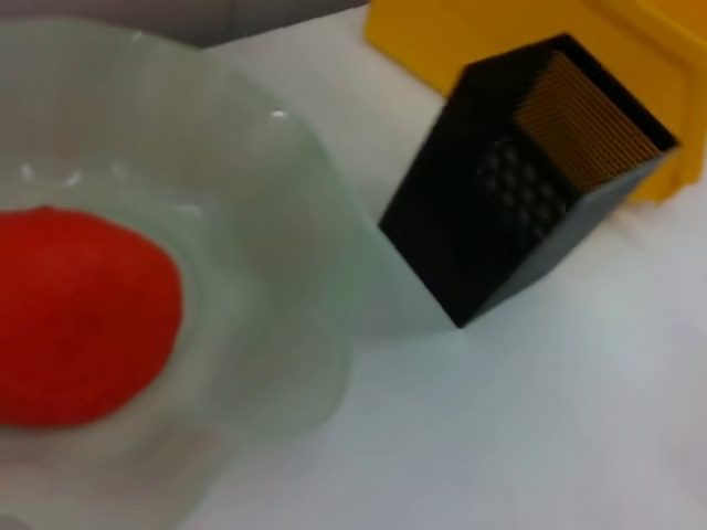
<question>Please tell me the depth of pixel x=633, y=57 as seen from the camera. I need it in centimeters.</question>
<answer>33.9</answer>
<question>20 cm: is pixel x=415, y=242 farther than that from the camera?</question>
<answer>Yep</answer>
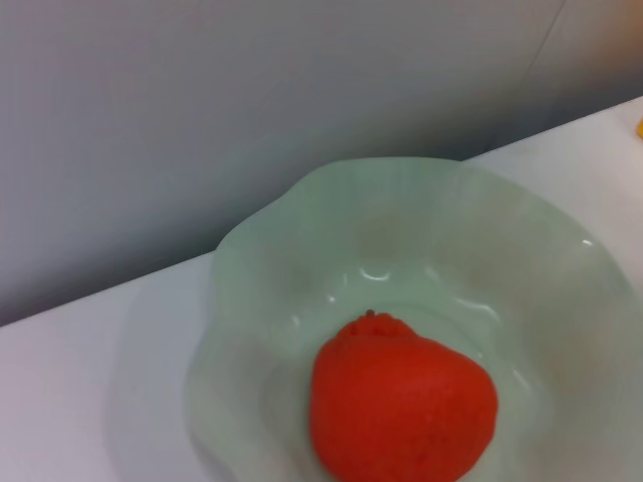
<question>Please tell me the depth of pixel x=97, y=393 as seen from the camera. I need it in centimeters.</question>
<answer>30.8</answer>
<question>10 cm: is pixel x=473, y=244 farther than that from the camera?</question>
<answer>Yep</answer>
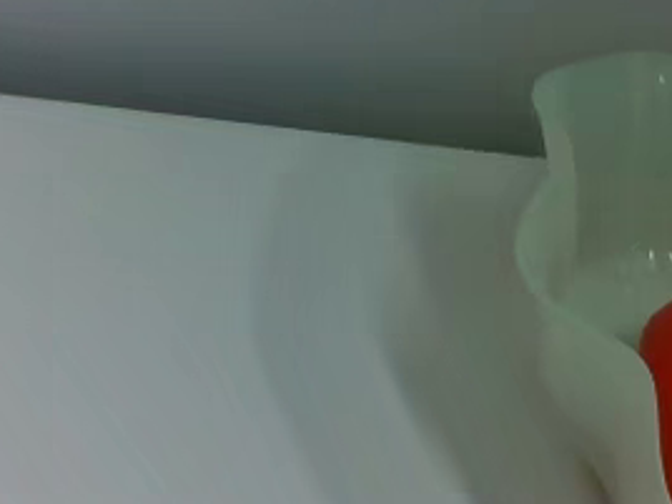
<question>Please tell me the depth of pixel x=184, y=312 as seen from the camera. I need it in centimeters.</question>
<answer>36.6</answer>
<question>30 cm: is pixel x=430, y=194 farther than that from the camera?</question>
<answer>Yep</answer>
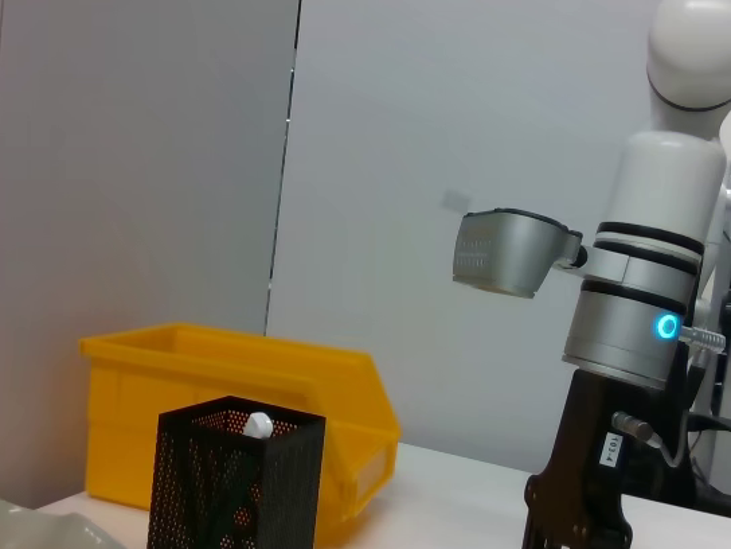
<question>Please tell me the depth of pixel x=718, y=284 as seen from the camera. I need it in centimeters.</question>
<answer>234.2</answer>
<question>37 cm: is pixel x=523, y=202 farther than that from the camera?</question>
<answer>Yep</answer>
